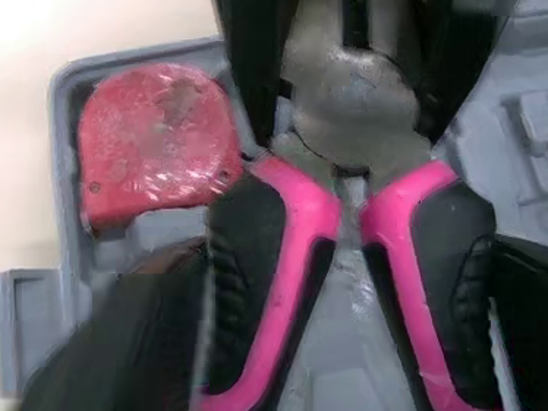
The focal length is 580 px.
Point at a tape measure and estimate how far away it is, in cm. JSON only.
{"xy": [157, 138], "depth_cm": 22.0}
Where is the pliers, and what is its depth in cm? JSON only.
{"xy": [356, 104], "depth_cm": 9.8}
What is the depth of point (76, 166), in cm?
22.5
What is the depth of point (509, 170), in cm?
22.3
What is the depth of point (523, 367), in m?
0.08
